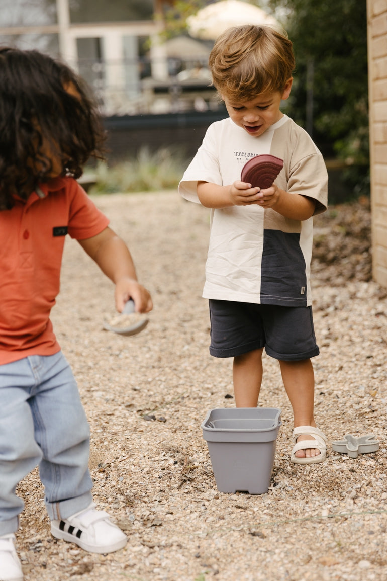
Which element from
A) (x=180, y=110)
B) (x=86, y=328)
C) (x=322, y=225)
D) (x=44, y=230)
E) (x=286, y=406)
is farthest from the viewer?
(x=180, y=110)

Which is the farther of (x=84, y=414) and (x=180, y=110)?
(x=180, y=110)

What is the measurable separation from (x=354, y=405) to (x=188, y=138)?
38.1 ft

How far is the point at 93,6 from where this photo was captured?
17.3 m

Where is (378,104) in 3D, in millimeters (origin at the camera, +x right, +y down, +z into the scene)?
(1328, -1333, 4796)

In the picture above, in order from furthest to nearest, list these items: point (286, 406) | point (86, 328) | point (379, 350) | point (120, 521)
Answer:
point (86, 328)
point (379, 350)
point (286, 406)
point (120, 521)

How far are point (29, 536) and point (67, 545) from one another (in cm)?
16

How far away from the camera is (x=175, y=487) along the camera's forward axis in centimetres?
243

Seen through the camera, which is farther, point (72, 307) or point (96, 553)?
point (72, 307)

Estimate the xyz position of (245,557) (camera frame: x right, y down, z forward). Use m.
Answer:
(0.15, 0.78, 1.97)

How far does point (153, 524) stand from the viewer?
2.19 meters

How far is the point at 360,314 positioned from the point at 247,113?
2.55m

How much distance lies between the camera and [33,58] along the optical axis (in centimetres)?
176

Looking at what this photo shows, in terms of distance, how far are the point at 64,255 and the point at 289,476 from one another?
564 centimetres

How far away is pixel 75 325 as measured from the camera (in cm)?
489

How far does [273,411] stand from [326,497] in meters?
0.35

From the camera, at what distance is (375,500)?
224cm

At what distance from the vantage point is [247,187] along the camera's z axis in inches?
84.0

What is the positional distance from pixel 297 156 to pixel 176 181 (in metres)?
10.7

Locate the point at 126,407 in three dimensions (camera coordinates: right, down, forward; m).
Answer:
(-0.32, 0.57, 3.26)

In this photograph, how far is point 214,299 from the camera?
2473 millimetres

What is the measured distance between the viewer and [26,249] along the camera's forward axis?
6.02 ft

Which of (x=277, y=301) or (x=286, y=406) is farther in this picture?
(x=286, y=406)
